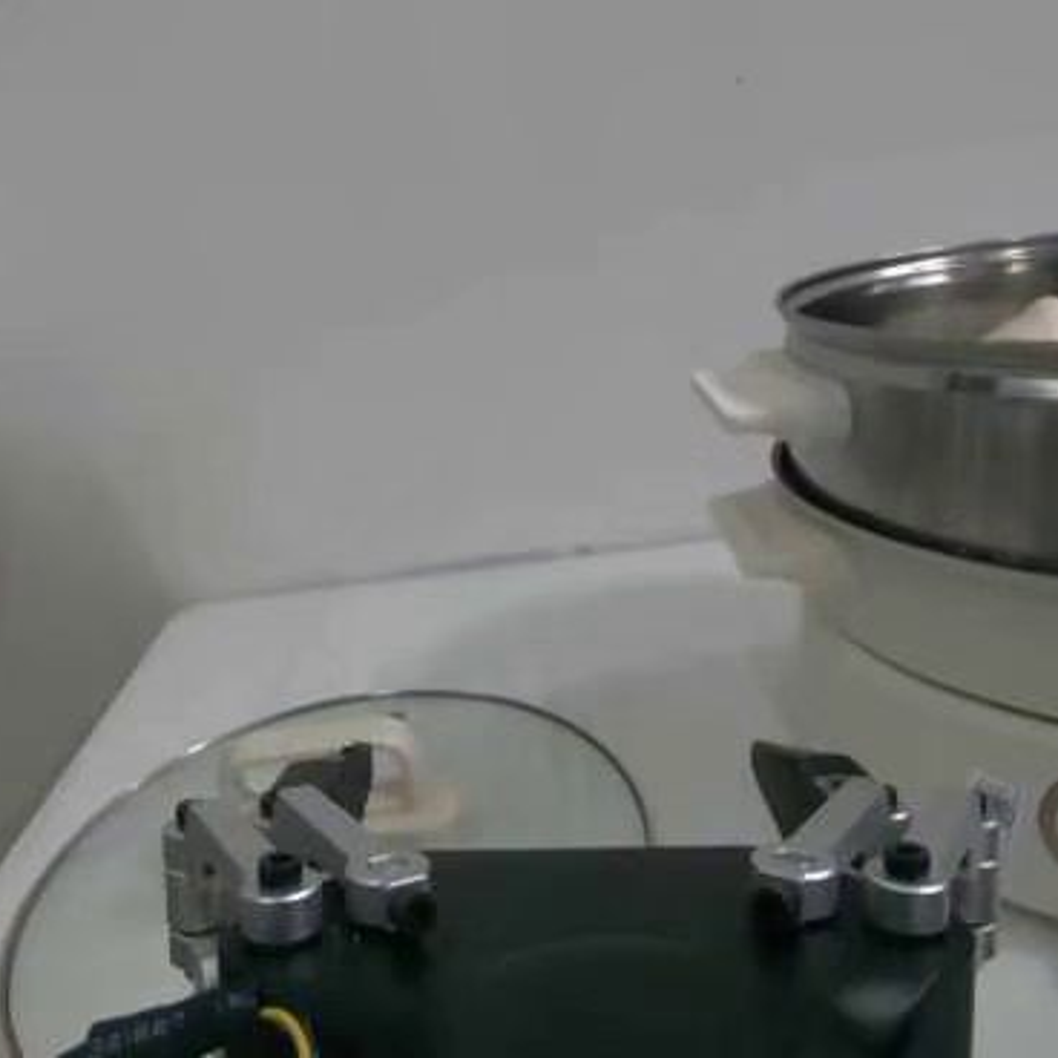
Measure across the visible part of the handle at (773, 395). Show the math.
Actual size ≈ 5.7 cm
Edges: (700, 395), (846, 395)
Size in pixels = 846 − 700 = 146 px
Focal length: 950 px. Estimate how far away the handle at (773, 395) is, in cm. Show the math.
Distance from the camera = focal length × actual size ÷ size in pixels = 950 × 5.7 ÷ 146 = 37.1 cm
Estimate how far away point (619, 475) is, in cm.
72.6
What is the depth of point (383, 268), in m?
0.661
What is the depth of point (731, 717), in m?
0.510
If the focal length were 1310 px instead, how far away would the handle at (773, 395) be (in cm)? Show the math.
Distance from the camera = focal length × actual size ÷ size in pixels = 1310 × 5.7 ÷ 146 = 51.1 cm
